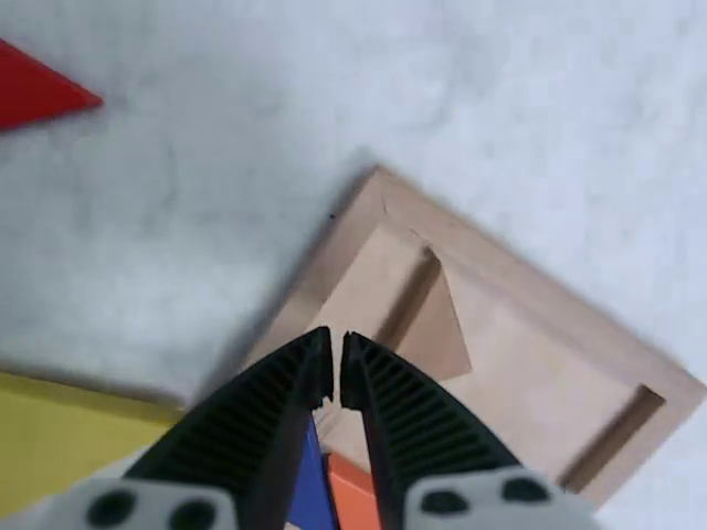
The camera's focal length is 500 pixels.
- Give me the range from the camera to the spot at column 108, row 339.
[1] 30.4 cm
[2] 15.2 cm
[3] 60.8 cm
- [2]
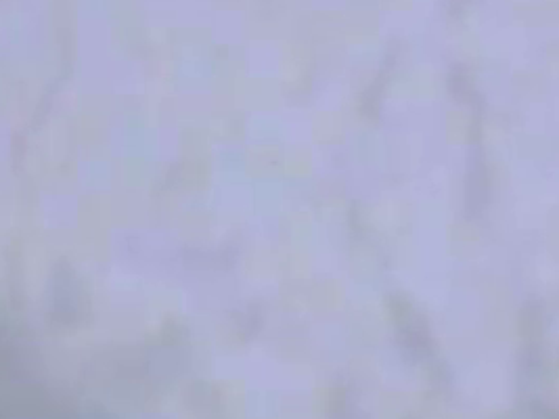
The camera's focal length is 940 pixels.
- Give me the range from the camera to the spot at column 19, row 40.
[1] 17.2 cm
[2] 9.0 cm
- [1]
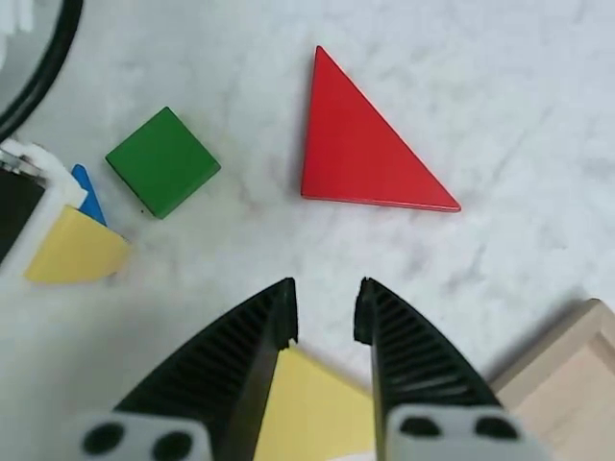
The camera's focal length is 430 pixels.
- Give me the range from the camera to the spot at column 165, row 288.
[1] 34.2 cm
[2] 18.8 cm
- [2]
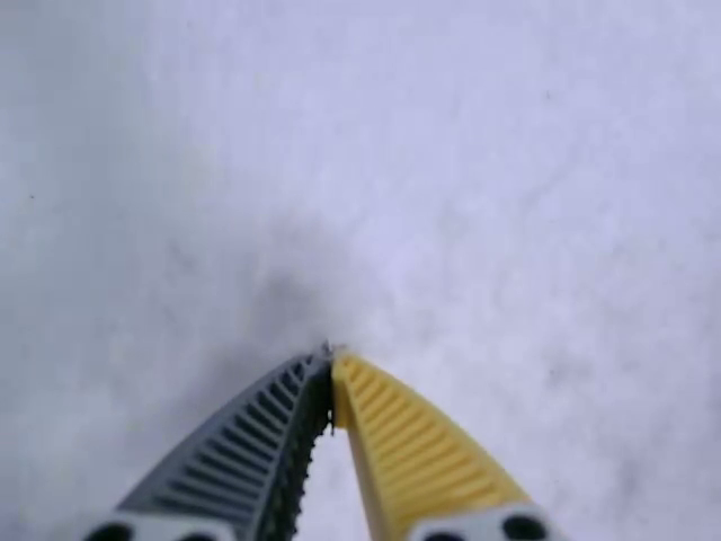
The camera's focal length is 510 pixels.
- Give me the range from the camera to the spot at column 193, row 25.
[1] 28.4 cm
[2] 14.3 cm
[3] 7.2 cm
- [2]
